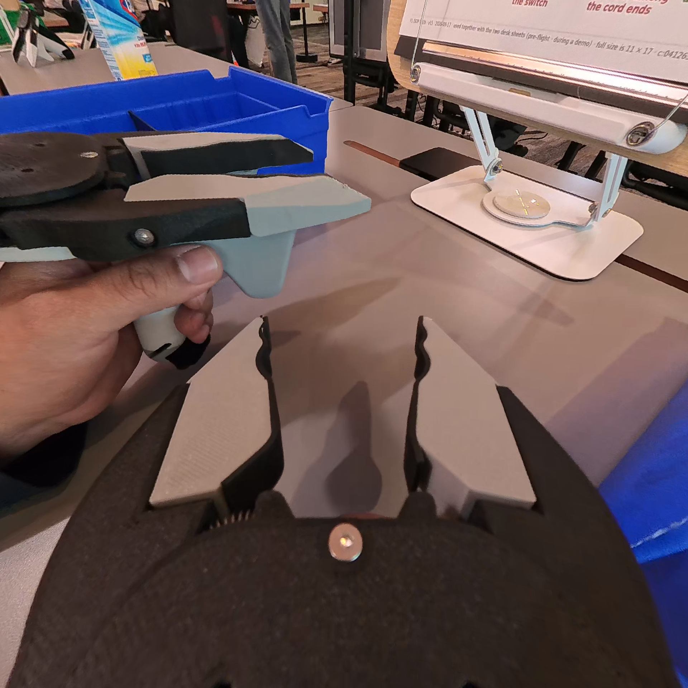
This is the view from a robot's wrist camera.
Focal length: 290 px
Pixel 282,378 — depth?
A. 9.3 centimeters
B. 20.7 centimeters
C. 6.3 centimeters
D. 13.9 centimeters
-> B
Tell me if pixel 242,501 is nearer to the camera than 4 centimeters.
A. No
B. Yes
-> A
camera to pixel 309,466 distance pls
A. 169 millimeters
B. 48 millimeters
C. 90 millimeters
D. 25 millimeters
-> A
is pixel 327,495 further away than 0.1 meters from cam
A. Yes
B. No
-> A
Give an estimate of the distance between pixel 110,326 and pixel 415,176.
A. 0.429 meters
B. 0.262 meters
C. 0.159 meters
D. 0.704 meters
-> A
